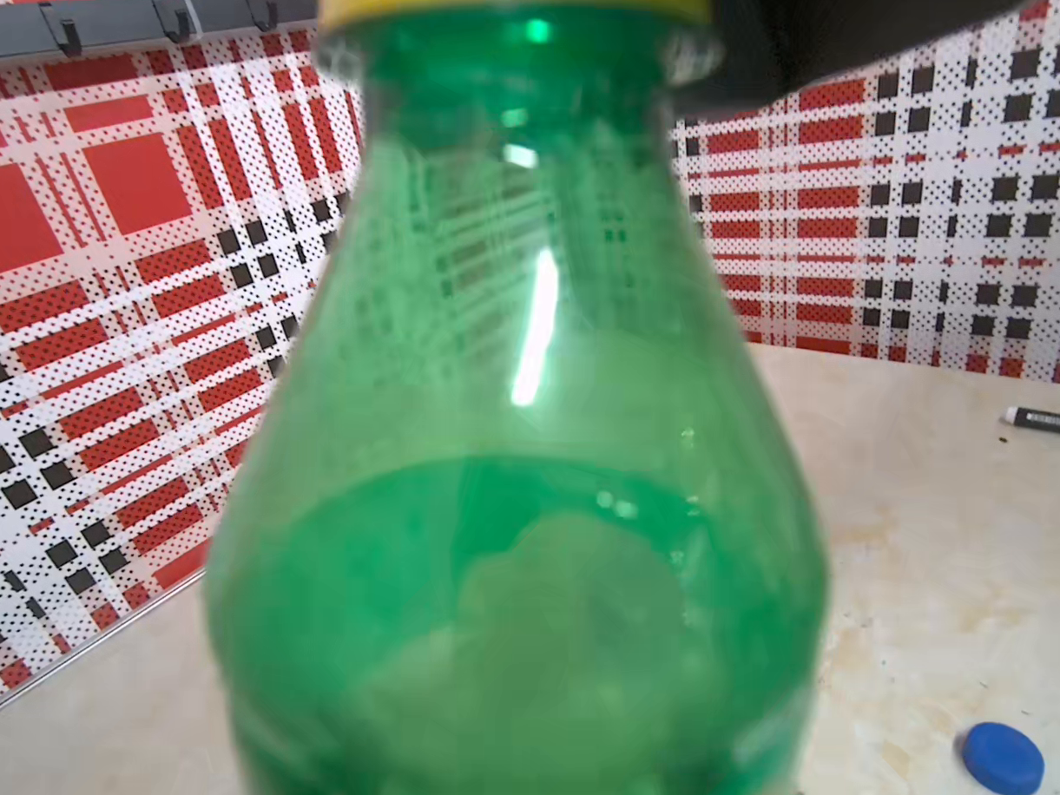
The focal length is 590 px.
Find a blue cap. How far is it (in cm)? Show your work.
Position in the image: (1001, 756)
Opposite edges: (989, 789), (1018, 731)
Size in the image = sqrt((1018 - 989)^2 + (789 - 731)^2) = 65 px
Real size ≈ 3.4 cm
Distance = focal length * real size / size in the image = 590 * 3.4 / 65 = 30.9 cm
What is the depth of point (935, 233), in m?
0.639
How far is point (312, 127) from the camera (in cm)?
63.4
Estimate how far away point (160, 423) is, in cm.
59.9
